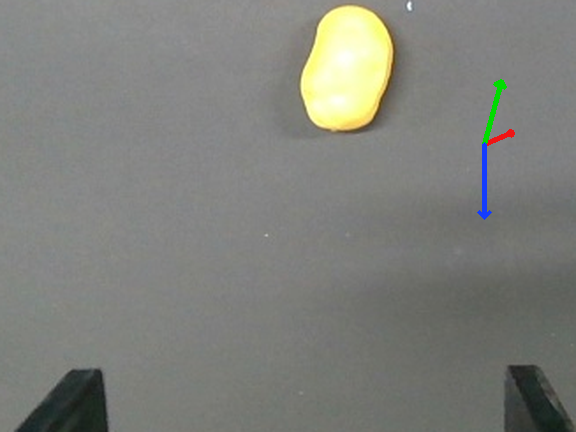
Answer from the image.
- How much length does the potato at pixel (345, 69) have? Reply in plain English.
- The span of the potato at pixel (345, 69) along its longest direction is 9.3cm.
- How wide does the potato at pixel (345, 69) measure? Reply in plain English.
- The estimated width of the potato at pixel (345, 69) is 6.2cm.
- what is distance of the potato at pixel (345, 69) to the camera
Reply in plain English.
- Along the camera's viewing axis, the potato at pixel (345, 69) is 49.3cm out.
